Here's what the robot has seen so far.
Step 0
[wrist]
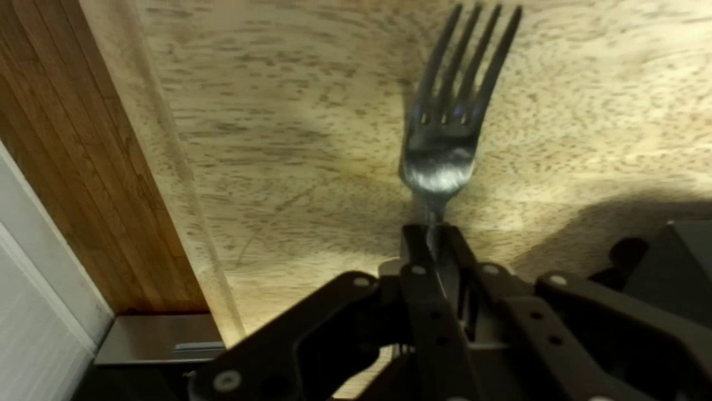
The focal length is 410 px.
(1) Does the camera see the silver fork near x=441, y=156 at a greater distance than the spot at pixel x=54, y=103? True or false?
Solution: False
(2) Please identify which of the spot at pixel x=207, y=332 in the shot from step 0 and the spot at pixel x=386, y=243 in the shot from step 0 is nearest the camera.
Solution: The spot at pixel x=386, y=243 in the shot from step 0
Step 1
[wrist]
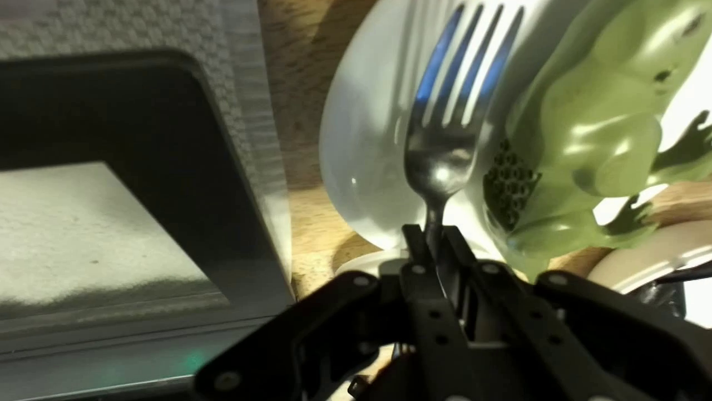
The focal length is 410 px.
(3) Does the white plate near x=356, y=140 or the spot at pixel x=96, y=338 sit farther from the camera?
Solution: The spot at pixel x=96, y=338
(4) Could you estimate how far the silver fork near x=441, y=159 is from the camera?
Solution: 14.5cm
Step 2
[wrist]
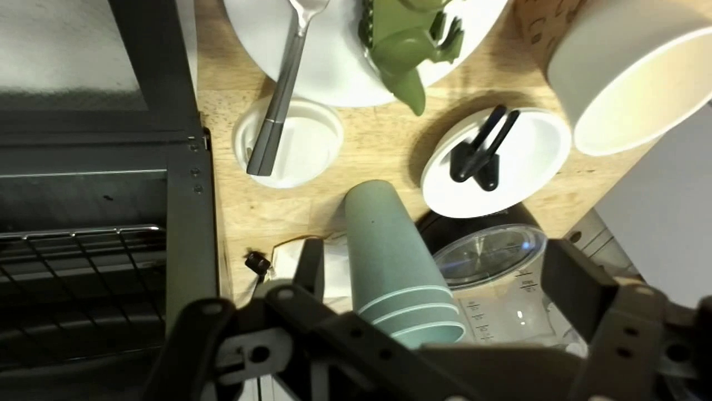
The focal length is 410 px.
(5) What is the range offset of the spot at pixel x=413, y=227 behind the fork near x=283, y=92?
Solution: 10.8cm
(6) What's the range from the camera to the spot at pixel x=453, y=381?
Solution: 7.5cm
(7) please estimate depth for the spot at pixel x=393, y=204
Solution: 39.5cm
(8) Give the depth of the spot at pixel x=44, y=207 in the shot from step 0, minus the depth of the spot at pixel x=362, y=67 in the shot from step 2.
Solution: 103.2cm
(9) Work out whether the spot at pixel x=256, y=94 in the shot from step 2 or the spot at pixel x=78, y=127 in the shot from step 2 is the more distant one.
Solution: The spot at pixel x=256, y=94 in the shot from step 2
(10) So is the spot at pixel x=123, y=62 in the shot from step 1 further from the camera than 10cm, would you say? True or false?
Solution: False
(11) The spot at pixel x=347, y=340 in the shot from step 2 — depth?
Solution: 8.9cm
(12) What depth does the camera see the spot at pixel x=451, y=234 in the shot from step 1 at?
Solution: 15.6cm
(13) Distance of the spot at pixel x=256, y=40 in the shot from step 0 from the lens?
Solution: 12.2cm
